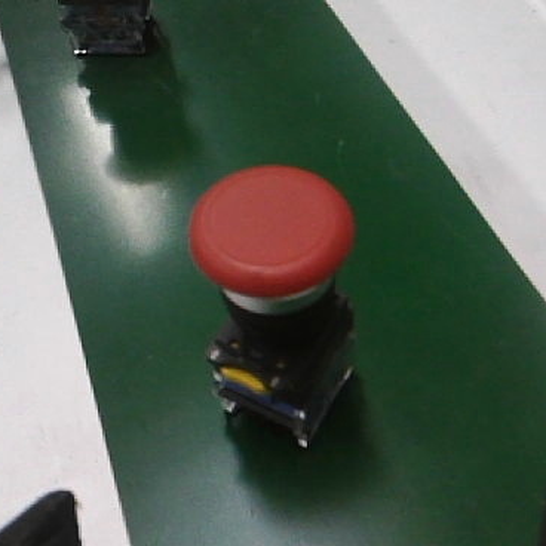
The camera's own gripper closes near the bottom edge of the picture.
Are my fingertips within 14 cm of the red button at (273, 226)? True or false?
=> True.
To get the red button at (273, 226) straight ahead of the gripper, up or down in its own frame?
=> Up.
